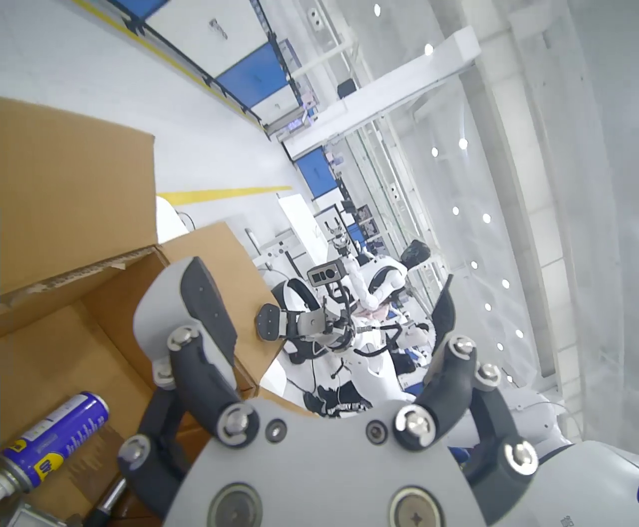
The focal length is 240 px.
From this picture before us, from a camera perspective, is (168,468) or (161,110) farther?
(161,110)

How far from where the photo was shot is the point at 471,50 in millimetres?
3420

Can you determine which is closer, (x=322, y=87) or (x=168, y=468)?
(x=168, y=468)

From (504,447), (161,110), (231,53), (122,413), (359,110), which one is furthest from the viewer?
(359,110)

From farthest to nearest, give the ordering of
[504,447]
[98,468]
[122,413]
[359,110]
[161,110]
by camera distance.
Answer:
[359,110] > [161,110] > [122,413] > [98,468] > [504,447]

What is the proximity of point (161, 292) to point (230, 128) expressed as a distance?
13.418 feet

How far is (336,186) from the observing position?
256.21 inches

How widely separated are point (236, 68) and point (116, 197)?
4208mm

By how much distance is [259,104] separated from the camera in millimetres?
4406

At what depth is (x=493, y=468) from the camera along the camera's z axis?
0.058m

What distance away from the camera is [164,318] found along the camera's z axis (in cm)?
8.0

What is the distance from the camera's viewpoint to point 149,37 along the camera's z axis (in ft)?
7.268

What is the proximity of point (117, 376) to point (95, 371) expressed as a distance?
0.093 feet

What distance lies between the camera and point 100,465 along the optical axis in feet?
0.803

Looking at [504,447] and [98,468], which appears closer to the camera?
[504,447]

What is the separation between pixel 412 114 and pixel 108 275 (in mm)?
6729

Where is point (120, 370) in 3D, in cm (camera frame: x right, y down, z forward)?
(-28.4, 14.7, 31.2)

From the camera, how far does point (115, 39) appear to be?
169.2 cm

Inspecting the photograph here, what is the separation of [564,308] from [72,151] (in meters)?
7.030

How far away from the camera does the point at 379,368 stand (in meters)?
0.449

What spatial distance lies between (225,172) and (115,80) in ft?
3.834

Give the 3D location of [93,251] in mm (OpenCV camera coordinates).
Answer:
(-200, -10, 194)

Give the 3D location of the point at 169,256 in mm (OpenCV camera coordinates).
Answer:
(-188, -9, 280)
